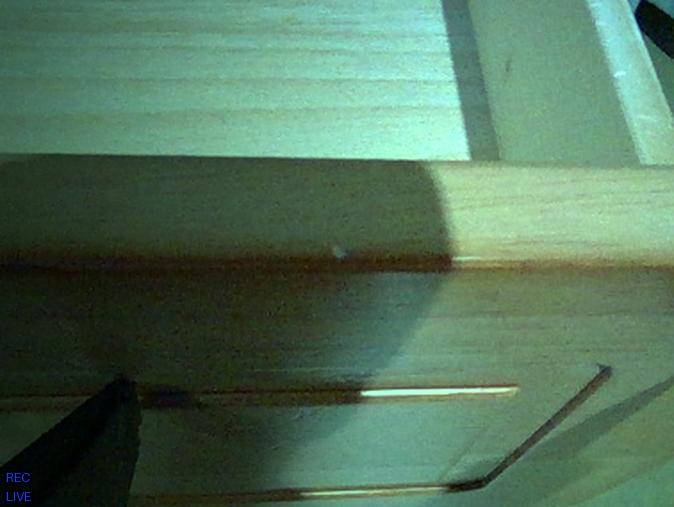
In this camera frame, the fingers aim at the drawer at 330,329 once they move up.
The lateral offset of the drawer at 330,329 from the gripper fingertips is 12 mm to the left.
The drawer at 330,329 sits 88 mm from the camera.
